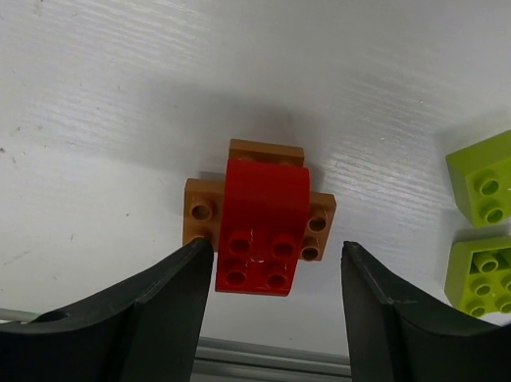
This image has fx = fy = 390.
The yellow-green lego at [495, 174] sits 99 millimetres from the gripper's fingertips.
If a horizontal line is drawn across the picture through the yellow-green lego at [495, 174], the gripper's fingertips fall below it.
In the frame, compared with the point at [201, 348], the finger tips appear higher.
